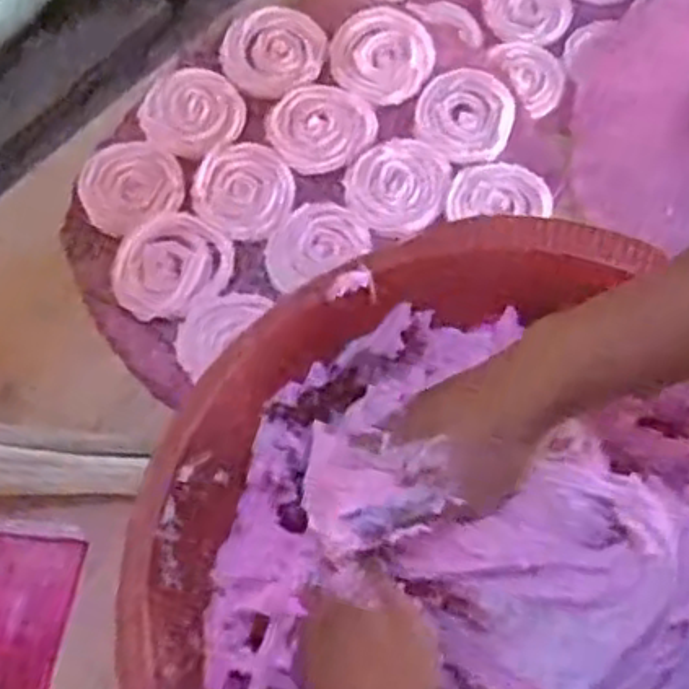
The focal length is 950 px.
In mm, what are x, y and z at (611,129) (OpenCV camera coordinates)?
(208, -167, 706)

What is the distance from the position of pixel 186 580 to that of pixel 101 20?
573 millimetres

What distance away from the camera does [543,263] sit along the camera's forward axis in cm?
53.7

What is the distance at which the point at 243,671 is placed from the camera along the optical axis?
50.4 cm

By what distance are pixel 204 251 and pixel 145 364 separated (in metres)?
0.091

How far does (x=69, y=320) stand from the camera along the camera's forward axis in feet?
2.249

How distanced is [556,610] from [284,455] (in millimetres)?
174

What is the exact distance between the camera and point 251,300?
67.5 cm

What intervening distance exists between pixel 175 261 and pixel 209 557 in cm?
25.1

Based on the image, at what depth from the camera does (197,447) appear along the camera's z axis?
0.524 m

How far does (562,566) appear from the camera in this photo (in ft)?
1.526

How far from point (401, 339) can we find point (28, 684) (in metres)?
0.295

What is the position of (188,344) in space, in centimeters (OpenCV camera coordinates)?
(-10.3, -0.1, 66.8)

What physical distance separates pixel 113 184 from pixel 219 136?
0.085 metres

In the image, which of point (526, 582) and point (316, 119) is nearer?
point (526, 582)

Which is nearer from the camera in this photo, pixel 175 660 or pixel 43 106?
pixel 175 660

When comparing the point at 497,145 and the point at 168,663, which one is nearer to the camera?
the point at 168,663

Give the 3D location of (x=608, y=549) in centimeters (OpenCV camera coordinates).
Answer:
(13.3, 10.3, 46.5)

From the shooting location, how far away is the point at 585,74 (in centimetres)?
72.1

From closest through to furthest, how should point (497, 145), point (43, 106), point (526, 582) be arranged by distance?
point (526, 582)
point (497, 145)
point (43, 106)

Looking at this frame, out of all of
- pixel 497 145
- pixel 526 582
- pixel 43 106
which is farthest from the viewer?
pixel 43 106

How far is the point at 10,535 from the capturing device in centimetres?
62.1

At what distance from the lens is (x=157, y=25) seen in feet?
2.927
